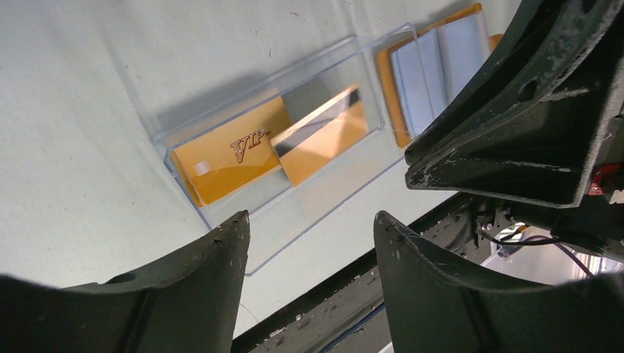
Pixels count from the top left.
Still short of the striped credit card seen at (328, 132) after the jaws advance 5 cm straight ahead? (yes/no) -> Yes
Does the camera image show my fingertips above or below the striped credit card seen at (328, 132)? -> Below
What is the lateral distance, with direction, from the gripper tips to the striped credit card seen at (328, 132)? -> Right 1.4 cm
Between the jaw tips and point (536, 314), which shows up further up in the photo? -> The jaw tips
